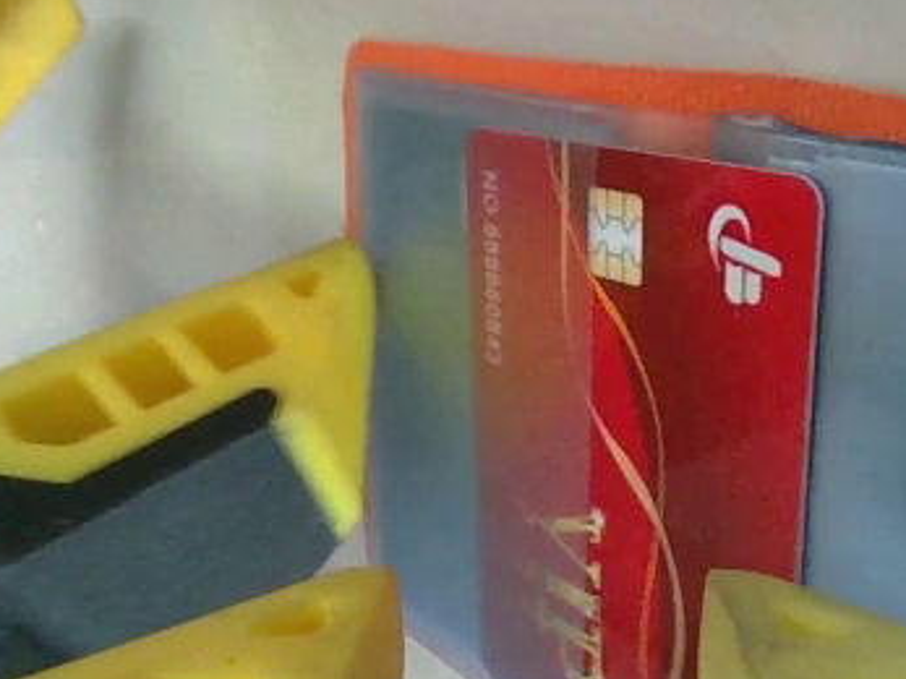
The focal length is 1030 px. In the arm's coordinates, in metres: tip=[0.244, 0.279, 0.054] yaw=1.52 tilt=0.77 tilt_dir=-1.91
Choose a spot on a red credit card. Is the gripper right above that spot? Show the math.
Red credit card: at (687, 408)
Where the gripper would land: (765, 480)
Offset right in the picture ≈ -0.011 m
Offset up in the picture ≈ 0.005 m
Picture right, in the arm's axes = (cos(yaw), sin(yaw)) = (cos(1.52), sin(1.52)) = (0.051, 0.999)
Picture up, in the arm's axes = (-sin(yaw), cos(yaw)) = (-0.999, 0.051)
Move = offset right × picture right + offset up × picture up = -0.011 × (0.051, 0.999) + 0.005 × (-0.999, 0.051) = (-0.006, -0.011) m
New position = tip + move = (0.244, 0.279) + (-0.006, -0.011) = (0.238, 0.268) m
Length of the move = √((-0.006)² + (-0.011)²) = 0.013 m
Lined up (within 0.02 m)? 0.013 < 0.02, so yes
